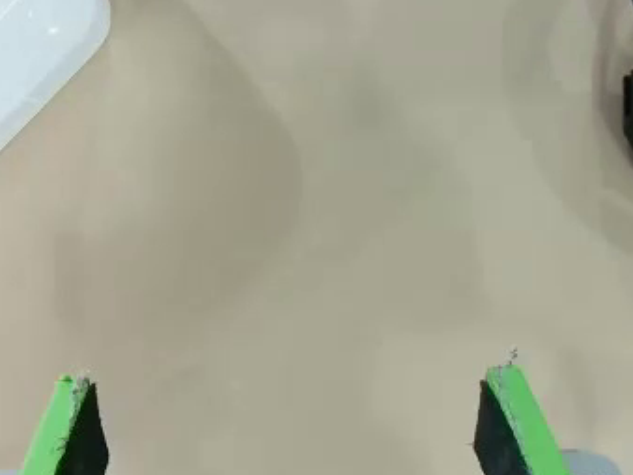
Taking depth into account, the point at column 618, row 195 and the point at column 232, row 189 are 14.5 cm apart.
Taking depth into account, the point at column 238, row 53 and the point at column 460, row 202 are 10.1 cm apart.
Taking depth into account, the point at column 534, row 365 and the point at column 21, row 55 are 20.5 cm apart.
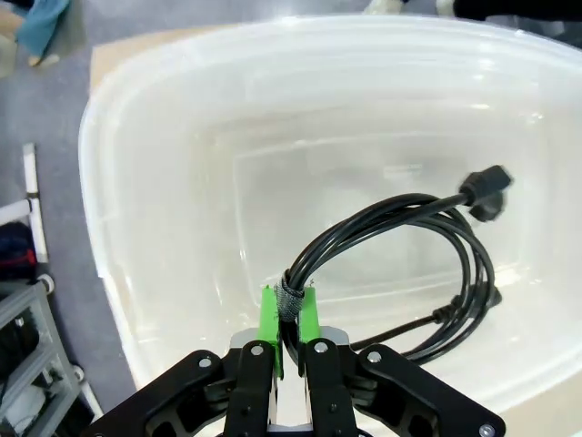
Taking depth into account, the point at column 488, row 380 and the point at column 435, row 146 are 17.1 cm apart.
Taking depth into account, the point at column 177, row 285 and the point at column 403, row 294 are 16.8 cm apart.
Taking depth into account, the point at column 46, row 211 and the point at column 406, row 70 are 143.5 cm apart.
